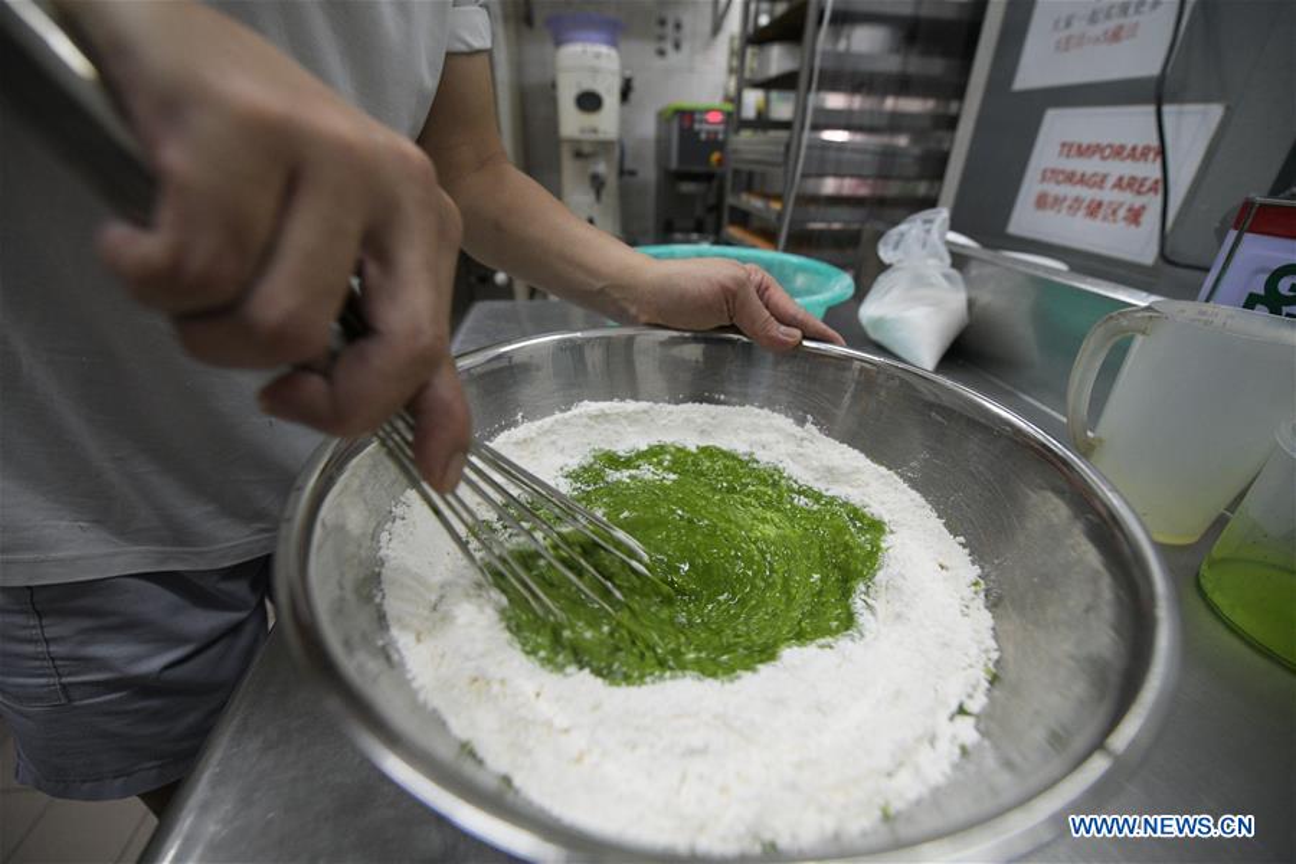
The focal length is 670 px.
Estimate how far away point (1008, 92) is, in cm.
94.8
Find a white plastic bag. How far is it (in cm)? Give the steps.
Location: (916, 291)
Edges: (913, 363), (923, 210)
Span in the image = √((923 − 913)² + (363 − 210)²) = 153 px
True span ≈ 17.3 cm
Depth = focal length × true span ÷ span in the image = 670 × 17.3 ÷ 153 = 75.8 cm
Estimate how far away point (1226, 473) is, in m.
0.444
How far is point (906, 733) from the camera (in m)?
0.340
